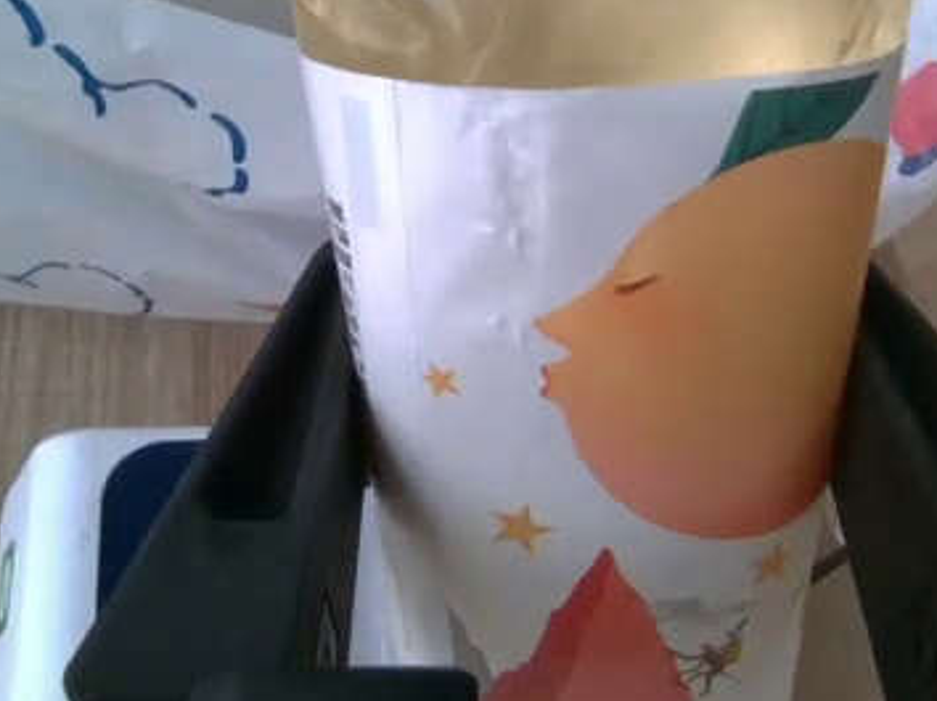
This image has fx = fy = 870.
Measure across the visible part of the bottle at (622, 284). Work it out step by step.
Physical size ≈ 5.2 cm
Edge pixels: (345, 284), (861, 284)
Apparent size = 861 − 345 = 516 px
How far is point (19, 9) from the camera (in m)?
0.138
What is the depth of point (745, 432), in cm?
8.6
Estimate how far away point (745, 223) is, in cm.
7.4
